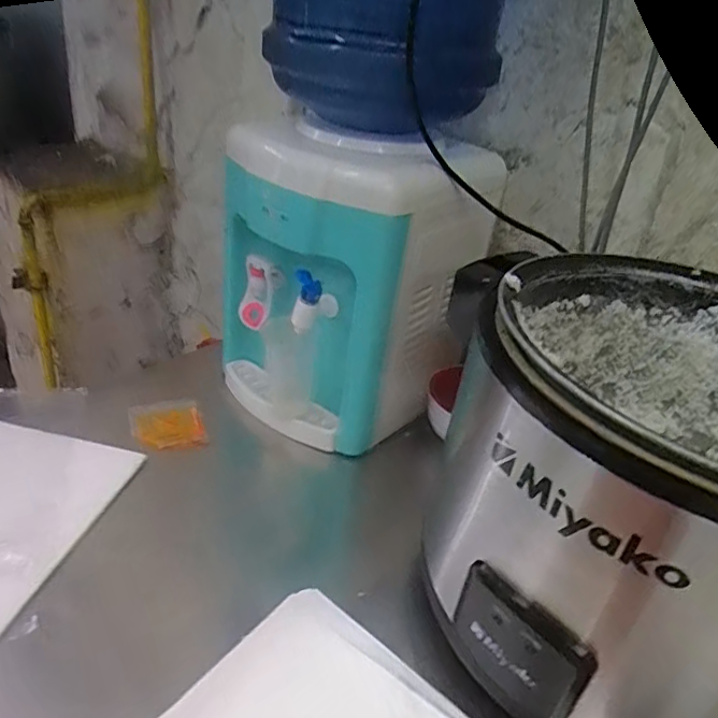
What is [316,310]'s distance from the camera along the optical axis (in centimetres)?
70.9

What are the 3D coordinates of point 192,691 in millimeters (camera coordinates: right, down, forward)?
(-137, 275, 496)

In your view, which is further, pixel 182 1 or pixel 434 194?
pixel 182 1

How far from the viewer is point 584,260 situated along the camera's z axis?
60.0 cm

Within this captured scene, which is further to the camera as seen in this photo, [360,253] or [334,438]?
[334,438]

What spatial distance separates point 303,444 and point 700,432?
1.520 ft

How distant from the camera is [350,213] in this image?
615 mm

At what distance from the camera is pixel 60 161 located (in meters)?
1.300

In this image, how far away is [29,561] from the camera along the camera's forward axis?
568 millimetres

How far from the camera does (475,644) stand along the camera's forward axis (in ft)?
1.614

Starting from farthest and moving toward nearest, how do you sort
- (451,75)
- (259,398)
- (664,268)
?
1. (259,398)
2. (451,75)
3. (664,268)

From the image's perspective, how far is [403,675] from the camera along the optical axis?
20.84 inches

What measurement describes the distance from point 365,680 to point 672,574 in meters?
0.286

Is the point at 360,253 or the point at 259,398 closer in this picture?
the point at 360,253

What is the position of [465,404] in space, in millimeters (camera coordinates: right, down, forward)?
(95, 40, 531)

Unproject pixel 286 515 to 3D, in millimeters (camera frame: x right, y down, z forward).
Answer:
(-94, 204, 779)

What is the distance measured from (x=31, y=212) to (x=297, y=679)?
105.9 centimetres

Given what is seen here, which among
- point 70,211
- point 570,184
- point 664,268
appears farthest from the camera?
point 70,211

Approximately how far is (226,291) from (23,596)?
0.471m

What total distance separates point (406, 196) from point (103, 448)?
0.461m

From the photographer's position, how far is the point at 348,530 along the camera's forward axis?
86.0cm

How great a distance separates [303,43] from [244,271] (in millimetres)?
287

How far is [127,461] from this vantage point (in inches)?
27.83
